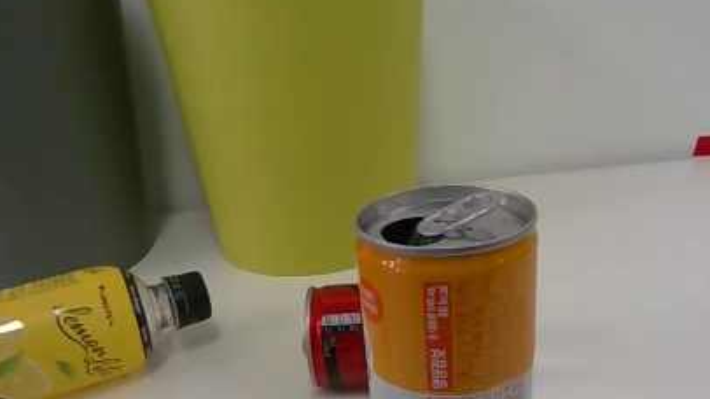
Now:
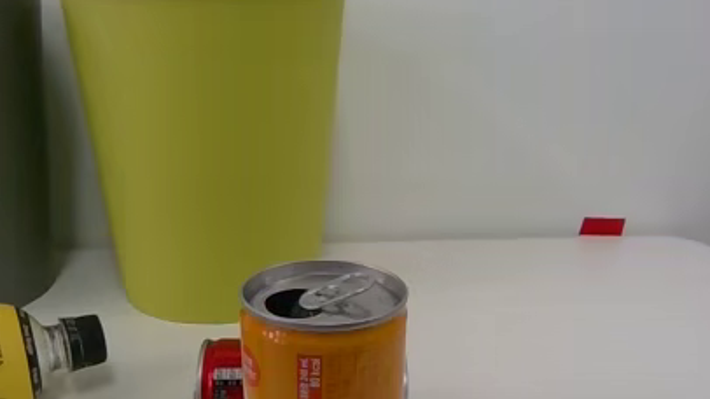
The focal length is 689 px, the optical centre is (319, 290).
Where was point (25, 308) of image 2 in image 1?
[129, 270]
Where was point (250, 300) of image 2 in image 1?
[367, 229]
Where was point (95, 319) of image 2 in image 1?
[197, 275]
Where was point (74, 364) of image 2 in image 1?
[180, 322]
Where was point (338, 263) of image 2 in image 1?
[454, 188]
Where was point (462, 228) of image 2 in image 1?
[563, 159]
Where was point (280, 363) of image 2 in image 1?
[404, 294]
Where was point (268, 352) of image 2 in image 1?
[390, 283]
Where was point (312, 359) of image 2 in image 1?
[439, 287]
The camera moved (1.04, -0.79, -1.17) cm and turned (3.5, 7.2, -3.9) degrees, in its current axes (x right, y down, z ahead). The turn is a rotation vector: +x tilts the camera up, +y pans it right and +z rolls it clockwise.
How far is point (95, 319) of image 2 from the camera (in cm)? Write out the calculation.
Match in image 1: (197, 275)
Lens distortion: small
With the camera's turn undone = (197, 275) rotated by (-3.5, -7.2, 3.9) degrees = (105, 306)
Disparity in y = 306 - 319 = -13 px
Pixels from centre = 306 - 290 = 16 px
Depth = (focal length * move down - pixels from centre * move ahead) / disparity = (689 * (-0.79) - 16 * (-1.17)) / (-13) = (-544.31 - (-18.72)) / (-13) = -525.59 / (-13) = 40.4 cm
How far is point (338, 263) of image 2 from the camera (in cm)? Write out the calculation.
Match in image 1: (454, 188)
Lens distortion: small
With the camera's turn undone = (454, 188) rotated by (-3.5, -7.2, 3.9) degrees = (370, 238)
Disparity in x = 370 - 338 = 32 px
Pixels from centre = 370 - 319 = 51 px
Depth = (focal length * move right - pixels from centre * move ahead) / disparity = (689 * 1.04 - 51 * (-1.17)) / 32 = (716.56 - (-59.67)) / 32 = 776.23 / 32 = 24.3 cm
